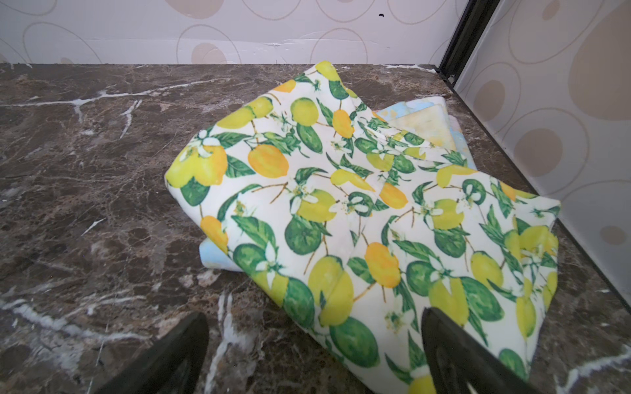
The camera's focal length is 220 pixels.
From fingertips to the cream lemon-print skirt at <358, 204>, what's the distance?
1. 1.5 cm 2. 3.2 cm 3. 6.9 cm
3
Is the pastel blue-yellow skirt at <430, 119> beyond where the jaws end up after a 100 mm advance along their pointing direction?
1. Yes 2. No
1
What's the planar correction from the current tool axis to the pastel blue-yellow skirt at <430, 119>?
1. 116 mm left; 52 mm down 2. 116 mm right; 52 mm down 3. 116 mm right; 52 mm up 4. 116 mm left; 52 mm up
3
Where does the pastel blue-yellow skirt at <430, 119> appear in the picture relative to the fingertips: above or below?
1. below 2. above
2
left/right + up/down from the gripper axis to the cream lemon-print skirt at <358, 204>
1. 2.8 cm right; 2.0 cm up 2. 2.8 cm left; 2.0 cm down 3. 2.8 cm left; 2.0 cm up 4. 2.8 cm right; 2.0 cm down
1
